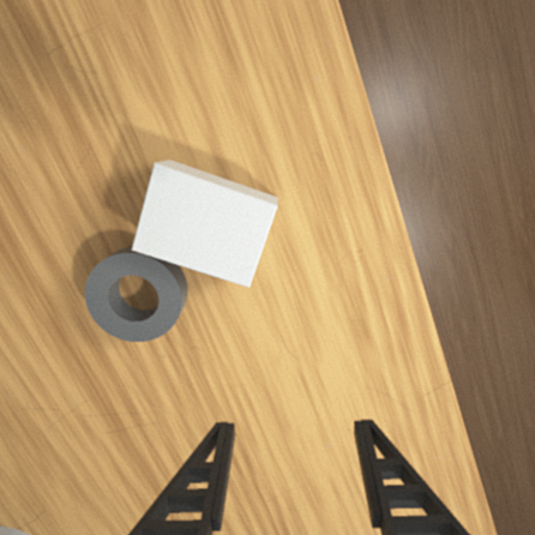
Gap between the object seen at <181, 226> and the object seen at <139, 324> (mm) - 7 millimetres
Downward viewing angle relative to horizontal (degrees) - 73 degrees
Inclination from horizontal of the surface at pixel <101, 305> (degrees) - 0 degrees
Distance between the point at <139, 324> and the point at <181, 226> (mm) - 80 millimetres
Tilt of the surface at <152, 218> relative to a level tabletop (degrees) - 0 degrees
